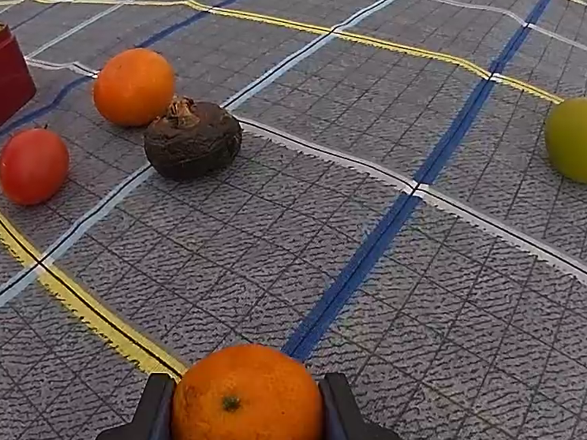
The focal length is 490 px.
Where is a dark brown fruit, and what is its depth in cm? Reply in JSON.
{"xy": [193, 139], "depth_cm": 18.0}
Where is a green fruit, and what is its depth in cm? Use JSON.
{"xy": [584, 132], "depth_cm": 15.0}
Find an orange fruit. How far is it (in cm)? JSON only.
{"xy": [246, 417], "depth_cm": 9.7}
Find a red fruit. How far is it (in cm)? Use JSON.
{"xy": [35, 157], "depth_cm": 18.6}
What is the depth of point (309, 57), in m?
0.254
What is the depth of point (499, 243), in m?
0.154
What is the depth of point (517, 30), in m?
0.265
